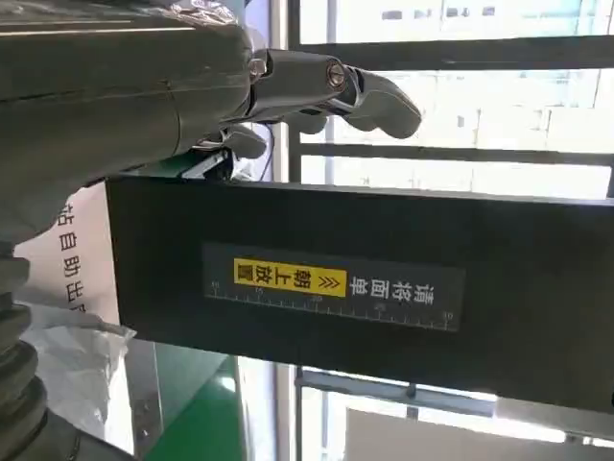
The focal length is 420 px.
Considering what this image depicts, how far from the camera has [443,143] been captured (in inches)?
104.28

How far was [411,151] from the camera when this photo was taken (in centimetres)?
273.6

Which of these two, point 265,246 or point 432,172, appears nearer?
point 265,246

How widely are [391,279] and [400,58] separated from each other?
2.701 m

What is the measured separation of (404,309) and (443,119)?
2.585 meters

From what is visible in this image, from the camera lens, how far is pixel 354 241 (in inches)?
11.46

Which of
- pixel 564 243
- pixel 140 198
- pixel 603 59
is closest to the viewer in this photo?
pixel 564 243

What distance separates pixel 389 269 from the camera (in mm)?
288

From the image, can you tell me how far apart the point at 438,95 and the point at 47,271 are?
2689 mm

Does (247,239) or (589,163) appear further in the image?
(589,163)

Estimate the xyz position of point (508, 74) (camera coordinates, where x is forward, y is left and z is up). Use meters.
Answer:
(2.453, -1.200, 0.927)

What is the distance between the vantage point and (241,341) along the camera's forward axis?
1.091 feet

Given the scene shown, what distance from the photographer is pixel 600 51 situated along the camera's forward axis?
7.385ft

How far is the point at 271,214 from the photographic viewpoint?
0.993ft

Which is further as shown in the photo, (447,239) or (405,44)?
(405,44)

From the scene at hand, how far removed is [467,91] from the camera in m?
2.552

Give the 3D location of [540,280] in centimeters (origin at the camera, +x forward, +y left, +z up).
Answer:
(26.1, -14.8, -3.2)

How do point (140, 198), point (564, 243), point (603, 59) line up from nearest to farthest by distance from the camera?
point (564, 243)
point (140, 198)
point (603, 59)

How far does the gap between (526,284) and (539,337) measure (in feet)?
0.122

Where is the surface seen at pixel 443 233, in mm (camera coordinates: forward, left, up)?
(274, -90, -2)

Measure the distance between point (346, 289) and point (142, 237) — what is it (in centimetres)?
17.2

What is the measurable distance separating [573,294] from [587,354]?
1.65 inches

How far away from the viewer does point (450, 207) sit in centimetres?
26.9
